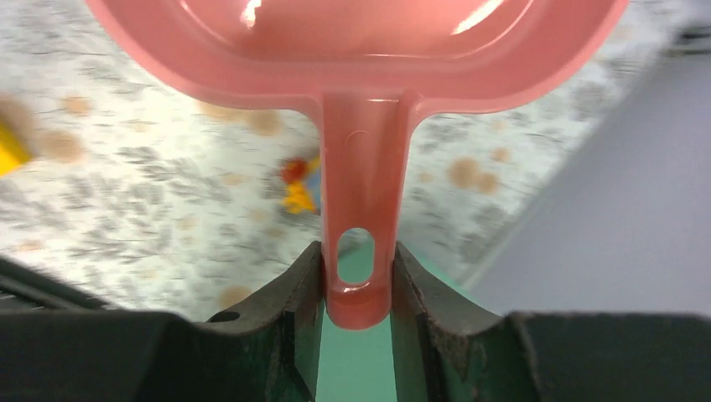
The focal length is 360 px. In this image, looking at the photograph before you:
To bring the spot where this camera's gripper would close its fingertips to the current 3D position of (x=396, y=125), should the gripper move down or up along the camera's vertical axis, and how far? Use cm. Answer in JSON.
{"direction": "up", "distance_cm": 4.1}

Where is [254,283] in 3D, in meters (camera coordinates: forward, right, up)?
(0.406, -0.117, -0.088)

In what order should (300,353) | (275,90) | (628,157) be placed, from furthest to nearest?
1. (628,157)
2. (275,90)
3. (300,353)

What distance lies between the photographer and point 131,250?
355 millimetres

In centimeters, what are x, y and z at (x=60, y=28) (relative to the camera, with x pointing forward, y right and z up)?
(28.4, -23.6, 14.0)

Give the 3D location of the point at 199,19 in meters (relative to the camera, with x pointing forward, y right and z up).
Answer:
(0.108, -0.048, 0.056)

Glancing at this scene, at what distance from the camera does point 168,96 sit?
0.321 meters

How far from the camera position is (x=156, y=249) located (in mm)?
362

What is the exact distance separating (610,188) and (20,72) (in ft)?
2.116

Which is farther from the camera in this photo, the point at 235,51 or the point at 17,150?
the point at 17,150

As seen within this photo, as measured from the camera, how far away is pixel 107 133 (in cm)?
31.6

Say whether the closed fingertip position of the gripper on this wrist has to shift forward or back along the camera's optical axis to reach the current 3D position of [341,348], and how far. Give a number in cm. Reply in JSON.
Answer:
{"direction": "forward", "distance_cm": 14.6}

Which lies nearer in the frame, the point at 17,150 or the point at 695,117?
the point at 17,150

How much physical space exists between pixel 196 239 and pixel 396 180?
0.317 metres

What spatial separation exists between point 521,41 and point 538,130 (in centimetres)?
38.6

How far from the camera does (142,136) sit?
1.068 feet

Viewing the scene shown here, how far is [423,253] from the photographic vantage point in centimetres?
46.3

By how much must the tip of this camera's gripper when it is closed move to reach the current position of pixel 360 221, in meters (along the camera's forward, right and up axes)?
(-0.031, 0.001, 0.013)

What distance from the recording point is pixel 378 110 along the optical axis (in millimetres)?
102

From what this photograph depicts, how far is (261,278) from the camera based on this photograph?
407 millimetres

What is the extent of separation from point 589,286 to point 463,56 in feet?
1.404

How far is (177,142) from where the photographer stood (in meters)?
0.336

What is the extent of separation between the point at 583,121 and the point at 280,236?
1.362 feet

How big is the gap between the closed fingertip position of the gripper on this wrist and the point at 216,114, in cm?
25.3

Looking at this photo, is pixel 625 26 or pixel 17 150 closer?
pixel 17 150

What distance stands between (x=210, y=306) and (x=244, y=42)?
35.4 cm

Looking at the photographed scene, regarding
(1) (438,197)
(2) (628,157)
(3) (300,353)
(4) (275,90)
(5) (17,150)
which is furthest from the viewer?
(2) (628,157)
